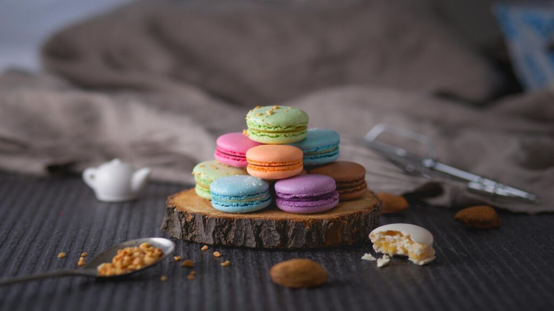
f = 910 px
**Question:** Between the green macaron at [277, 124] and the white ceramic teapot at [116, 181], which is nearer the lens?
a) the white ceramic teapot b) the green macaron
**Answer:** b)

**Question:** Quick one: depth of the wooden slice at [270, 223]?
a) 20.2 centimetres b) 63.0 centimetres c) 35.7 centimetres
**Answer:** b)

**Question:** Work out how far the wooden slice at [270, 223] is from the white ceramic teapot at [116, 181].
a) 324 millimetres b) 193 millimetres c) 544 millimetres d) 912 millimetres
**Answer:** b)

